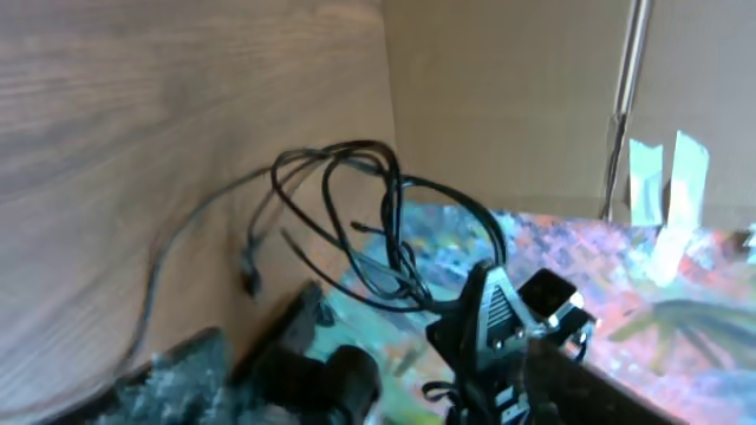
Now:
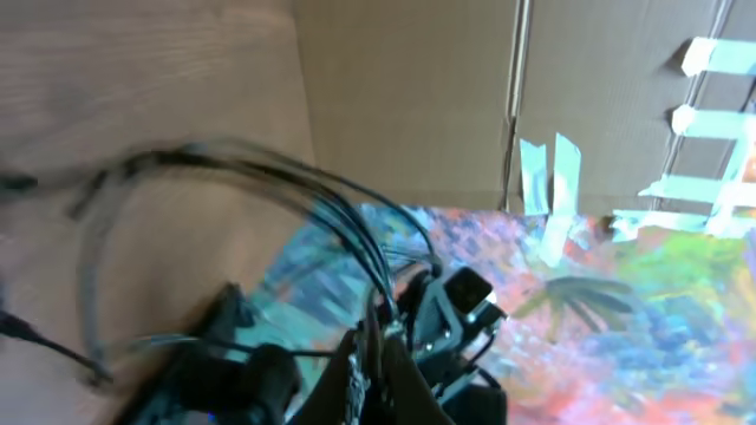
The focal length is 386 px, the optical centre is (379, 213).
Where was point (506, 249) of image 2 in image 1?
[605, 263]
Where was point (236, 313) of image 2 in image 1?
[317, 310]
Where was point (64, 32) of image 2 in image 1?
[176, 30]
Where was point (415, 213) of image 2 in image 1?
[501, 218]
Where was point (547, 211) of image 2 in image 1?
[660, 222]
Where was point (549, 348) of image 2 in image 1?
[654, 380]
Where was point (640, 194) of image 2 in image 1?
out of view
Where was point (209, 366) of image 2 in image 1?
[290, 363]
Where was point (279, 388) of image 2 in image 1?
[359, 392]
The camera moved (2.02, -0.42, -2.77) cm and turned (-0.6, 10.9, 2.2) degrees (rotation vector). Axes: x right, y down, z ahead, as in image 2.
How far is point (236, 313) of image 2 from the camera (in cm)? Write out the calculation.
In image 1: (317, 310)
Lens distortion: small
Corrected for the turn = (317, 310) rotated by (0.6, -10.9, -2.2) degrees = (243, 314)
Disparity in x = 243 - 236 = 7 px, too small to triangulate
Estimated depth ≈ 57.9 cm
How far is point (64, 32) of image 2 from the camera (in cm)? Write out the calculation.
In image 1: (176, 30)
Lens distortion: small
Corrected for the turn = (176, 30) rotated by (0.6, -10.9, -2.2) degrees = (60, 10)
Disparity in y = 10 - 32 = -22 px
Pixels from centre = 10 - 213 = -203 px
Depth = (focal length * move down - pixels from centre * move ahead) / disparity = (386 * (-0.42) - (-203) * (-2.77)) / (-22) = (-162.12 - 562.31) / (-22) = -724.43 / (-22) = 32.9 cm
